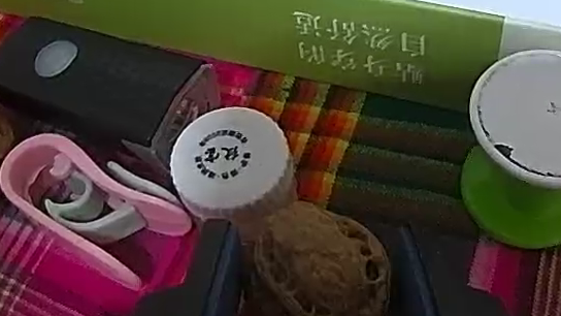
After releasing the white-capped jar, which way in the camera image should the wrist move to get to the walnut, right or left? Format: JSON
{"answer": "right"}
If I put my fingers on the left side of the white-capped jar, from the camera's view, are they between the white-capped jar and the walnut? Format: JSON
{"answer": "no"}
